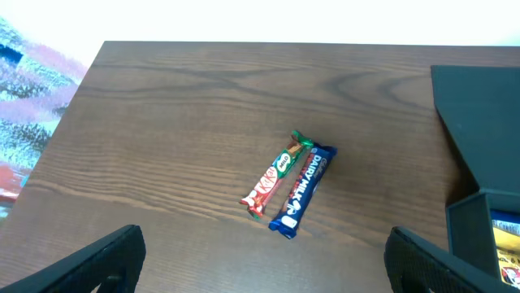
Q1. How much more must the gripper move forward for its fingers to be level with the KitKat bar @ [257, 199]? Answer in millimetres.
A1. 232

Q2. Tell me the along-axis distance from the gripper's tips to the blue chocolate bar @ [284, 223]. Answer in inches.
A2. 7.9

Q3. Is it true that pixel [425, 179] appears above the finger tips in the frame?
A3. Yes

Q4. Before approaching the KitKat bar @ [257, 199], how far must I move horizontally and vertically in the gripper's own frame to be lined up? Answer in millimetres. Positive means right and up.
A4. (-7, -160)

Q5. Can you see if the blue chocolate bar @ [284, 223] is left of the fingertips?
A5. No

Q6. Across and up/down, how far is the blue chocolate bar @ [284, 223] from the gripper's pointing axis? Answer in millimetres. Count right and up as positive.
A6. (31, -175)

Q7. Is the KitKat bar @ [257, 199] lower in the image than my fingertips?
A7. No

